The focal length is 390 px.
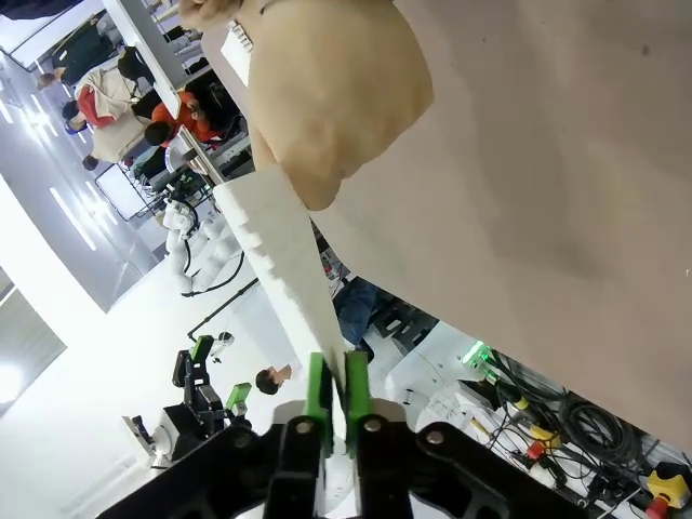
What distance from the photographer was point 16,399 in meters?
2.768

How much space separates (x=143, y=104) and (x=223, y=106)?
0.787 m

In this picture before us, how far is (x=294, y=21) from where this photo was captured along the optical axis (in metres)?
0.142

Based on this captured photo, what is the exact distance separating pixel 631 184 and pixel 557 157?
2.11 inches

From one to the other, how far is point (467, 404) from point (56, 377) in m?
3.739

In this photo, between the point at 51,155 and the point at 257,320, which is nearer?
the point at 257,320

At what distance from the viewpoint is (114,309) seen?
331.1 cm

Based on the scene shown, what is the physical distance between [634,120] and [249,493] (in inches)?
8.95

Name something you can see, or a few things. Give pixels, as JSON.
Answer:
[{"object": "paper", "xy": [284, 253]}]

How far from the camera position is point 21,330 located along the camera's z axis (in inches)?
114.79

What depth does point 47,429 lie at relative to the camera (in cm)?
286.3

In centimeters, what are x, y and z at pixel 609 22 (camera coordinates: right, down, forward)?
(12.2, -11.5, 12.5)

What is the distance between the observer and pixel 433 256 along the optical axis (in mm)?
483

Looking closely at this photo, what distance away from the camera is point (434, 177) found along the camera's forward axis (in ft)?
1.175

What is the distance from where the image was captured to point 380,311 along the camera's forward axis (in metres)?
3.690

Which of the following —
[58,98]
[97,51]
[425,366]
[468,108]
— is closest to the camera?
[468,108]

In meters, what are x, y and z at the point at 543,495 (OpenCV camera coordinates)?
(0.044, 0.051, 0.070)
